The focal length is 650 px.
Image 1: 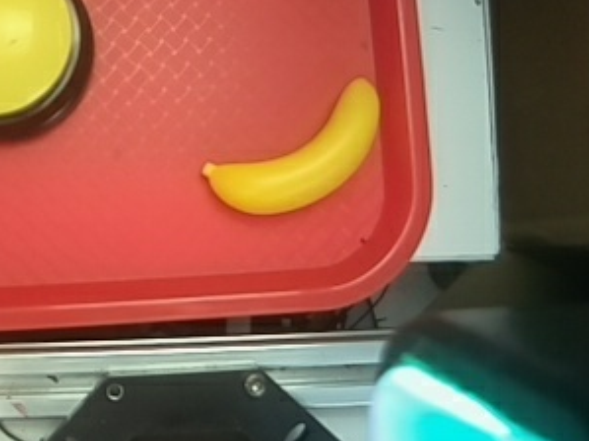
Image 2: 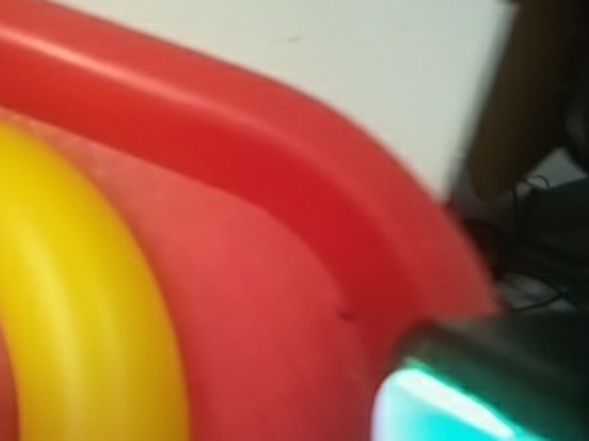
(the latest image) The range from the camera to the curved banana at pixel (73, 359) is 9.1 centimeters.
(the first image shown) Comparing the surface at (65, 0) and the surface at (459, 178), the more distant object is the surface at (459, 178).
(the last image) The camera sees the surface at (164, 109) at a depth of 10.8 centimeters.
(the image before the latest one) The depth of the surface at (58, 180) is 29.2 centimeters.
